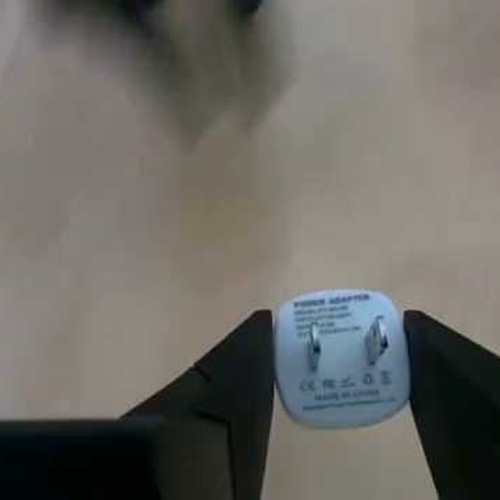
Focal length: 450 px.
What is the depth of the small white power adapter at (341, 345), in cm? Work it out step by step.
Actual size ≈ 2.8 cm
Endpoints: (341, 290), (341, 427)
Size in the image = 427 - 290 = 137 px
Distance from the camera = focal length · actual size / size in the image = 450 · 2.8 / 137 = 9.2 cm
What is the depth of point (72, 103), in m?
0.223
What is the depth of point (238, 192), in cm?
20.0
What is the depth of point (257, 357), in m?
0.080
